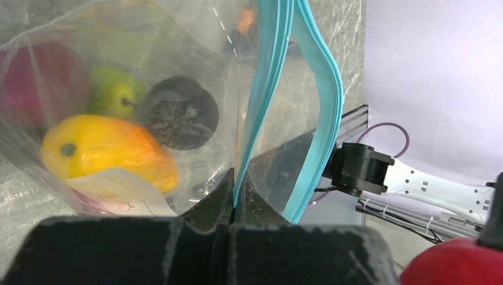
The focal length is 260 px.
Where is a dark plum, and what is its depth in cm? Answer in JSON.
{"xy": [178, 113], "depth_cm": 30.7}
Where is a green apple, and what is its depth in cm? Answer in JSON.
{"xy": [115, 92], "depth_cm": 26.0}
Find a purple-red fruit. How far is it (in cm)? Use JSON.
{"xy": [35, 77], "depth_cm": 22.0}
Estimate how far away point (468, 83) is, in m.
0.523
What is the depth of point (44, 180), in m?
0.231
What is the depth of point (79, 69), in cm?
24.1
